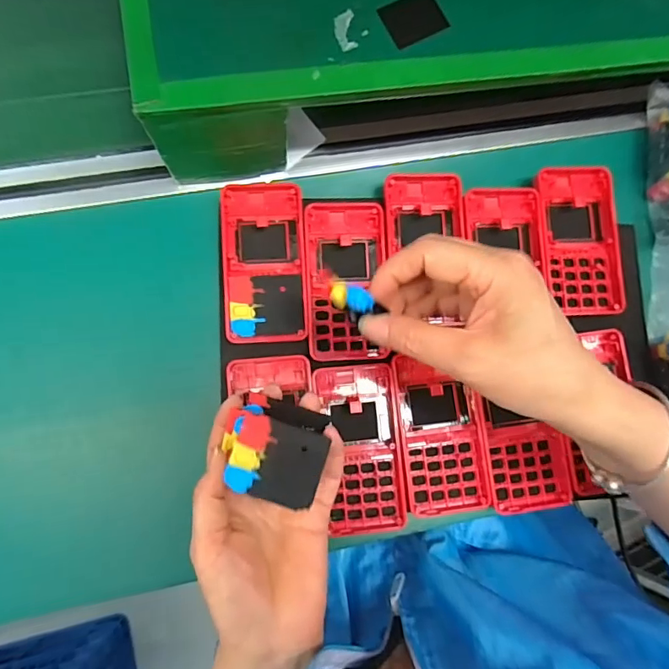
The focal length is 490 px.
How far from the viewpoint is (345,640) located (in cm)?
36.0

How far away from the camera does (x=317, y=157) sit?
411mm

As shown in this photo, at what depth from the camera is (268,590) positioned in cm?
27.5

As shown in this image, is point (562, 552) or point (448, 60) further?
point (562, 552)

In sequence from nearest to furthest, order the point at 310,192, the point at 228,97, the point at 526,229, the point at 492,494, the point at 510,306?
the point at 510,306
the point at 228,97
the point at 492,494
the point at 526,229
the point at 310,192

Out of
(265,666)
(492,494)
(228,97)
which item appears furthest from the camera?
(492,494)

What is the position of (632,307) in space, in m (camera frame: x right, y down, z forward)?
(0.253, -0.023, 0.421)

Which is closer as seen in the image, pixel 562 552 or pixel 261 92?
pixel 261 92

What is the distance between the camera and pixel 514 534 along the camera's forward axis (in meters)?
0.427

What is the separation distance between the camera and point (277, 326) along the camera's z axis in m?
0.370

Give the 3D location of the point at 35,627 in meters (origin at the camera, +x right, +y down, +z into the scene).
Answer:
(-0.650, 0.636, 1.033)

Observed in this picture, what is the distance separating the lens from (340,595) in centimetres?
38.0

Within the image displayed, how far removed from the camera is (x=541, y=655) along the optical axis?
258 millimetres

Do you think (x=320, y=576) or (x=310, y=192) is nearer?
(x=320, y=576)

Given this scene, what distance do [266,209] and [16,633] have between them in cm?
114.2

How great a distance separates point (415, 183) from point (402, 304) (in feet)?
0.500

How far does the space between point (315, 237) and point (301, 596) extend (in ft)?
0.827

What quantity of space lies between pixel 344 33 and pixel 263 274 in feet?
0.555

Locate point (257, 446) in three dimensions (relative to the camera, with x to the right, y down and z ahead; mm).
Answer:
(-46, 67, 287)

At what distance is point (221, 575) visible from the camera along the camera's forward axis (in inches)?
10.49

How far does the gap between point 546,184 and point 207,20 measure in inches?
11.06

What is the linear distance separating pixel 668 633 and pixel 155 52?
0.444 metres

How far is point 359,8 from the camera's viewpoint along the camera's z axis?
0.317 meters
